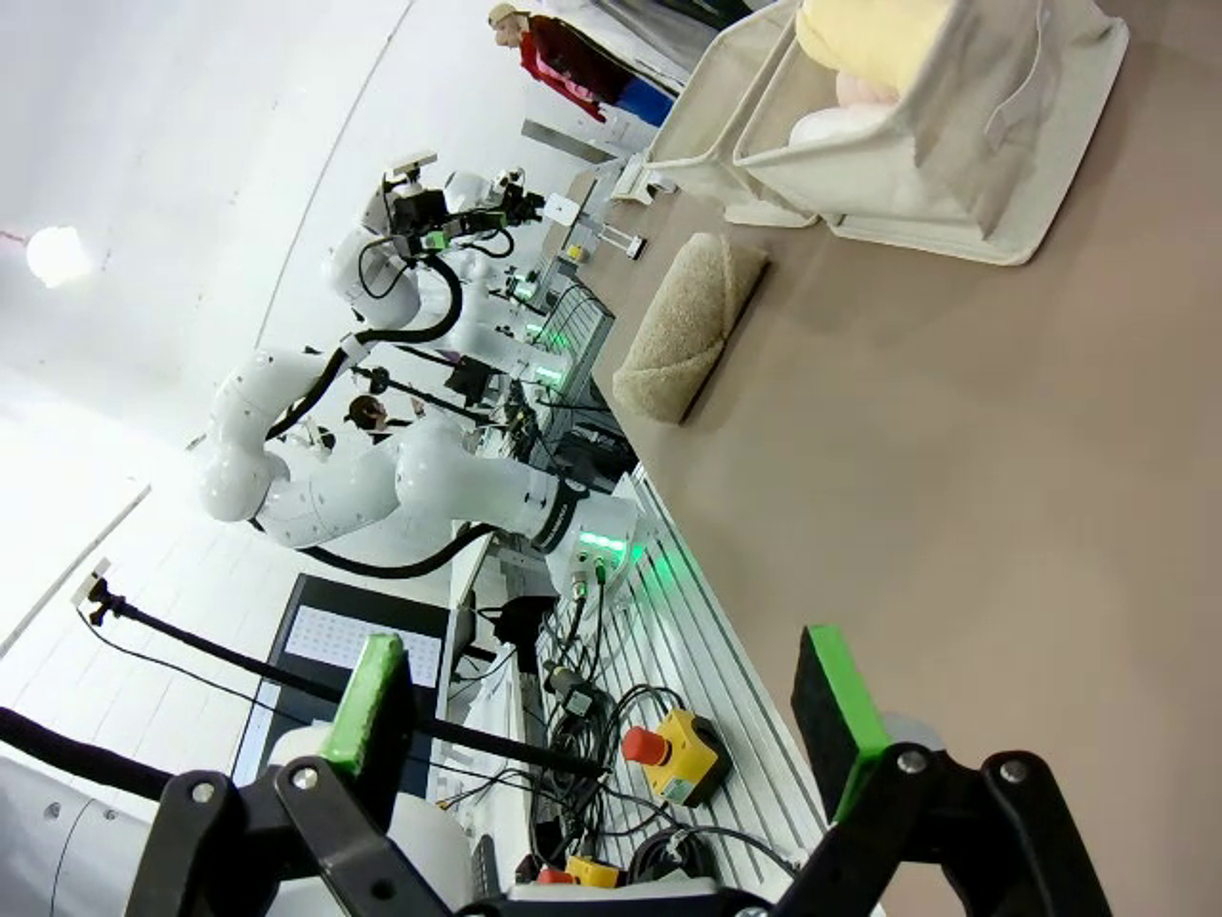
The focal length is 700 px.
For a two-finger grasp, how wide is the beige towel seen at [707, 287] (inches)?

I'd put it at 3.4 inches.

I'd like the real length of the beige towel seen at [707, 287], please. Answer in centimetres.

Roughly 20.4 centimetres at its longest.

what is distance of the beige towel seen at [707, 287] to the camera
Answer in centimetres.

About 69.6 centimetres from the camera.

